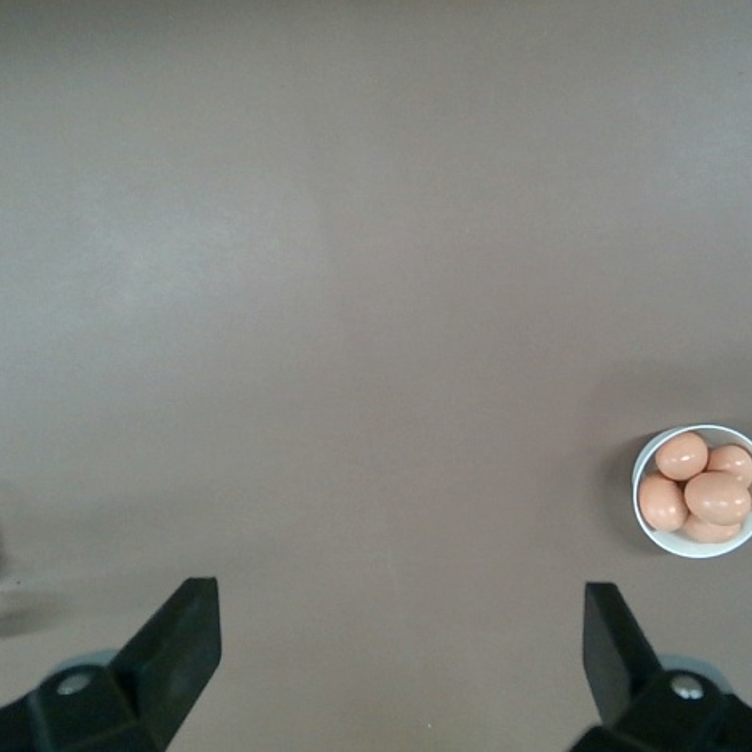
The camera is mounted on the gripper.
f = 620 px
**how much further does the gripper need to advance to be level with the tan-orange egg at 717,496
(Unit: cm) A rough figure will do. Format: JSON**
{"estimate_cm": 33}

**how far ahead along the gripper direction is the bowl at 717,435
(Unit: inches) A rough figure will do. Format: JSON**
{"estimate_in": 15}

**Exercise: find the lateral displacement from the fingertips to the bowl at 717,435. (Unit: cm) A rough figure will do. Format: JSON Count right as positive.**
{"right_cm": 25}

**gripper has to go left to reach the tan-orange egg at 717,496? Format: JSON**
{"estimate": false}

